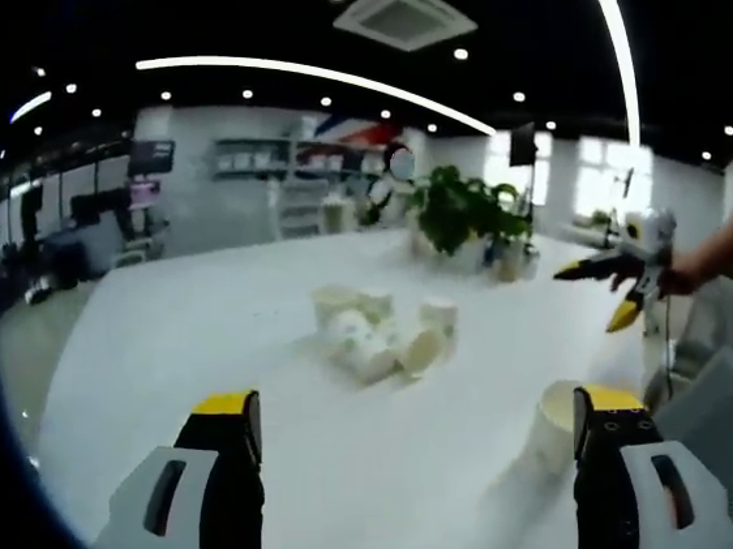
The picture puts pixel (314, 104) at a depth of 460.6cm.
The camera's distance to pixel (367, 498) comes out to 18.1cm.
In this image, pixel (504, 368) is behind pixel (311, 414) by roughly 7.0cm.
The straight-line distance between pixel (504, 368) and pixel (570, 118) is 516.1cm.
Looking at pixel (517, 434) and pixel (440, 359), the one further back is pixel (440, 359).
